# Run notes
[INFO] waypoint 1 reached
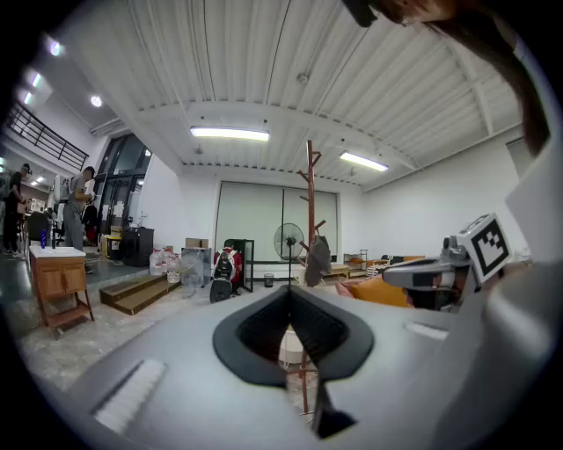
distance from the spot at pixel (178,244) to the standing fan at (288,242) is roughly 2.68 meters
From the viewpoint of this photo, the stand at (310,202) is 0.72 meters away.
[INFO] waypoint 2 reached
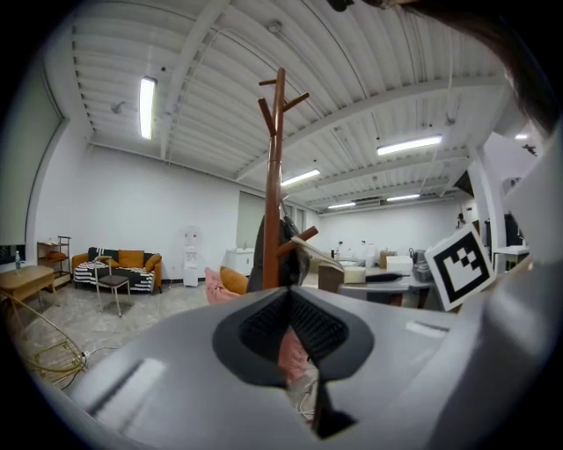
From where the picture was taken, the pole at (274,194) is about 0.27 meters away.
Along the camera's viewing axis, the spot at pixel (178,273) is 2.31 meters out.
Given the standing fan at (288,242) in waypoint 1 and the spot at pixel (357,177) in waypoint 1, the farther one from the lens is the spot at pixel (357,177) in waypoint 1.
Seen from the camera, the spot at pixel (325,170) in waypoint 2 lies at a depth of 3.23 meters.
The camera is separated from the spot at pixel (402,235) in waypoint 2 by 3.91 meters.
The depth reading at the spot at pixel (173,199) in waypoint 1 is 2.79 meters.
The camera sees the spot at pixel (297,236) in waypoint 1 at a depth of 2.70 meters.
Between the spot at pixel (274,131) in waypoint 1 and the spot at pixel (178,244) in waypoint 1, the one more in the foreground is the spot at pixel (274,131) in waypoint 1.
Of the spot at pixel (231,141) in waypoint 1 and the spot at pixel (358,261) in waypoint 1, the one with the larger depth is the spot at pixel (358,261) in waypoint 1.
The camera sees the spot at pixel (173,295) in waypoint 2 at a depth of 1.71 meters.
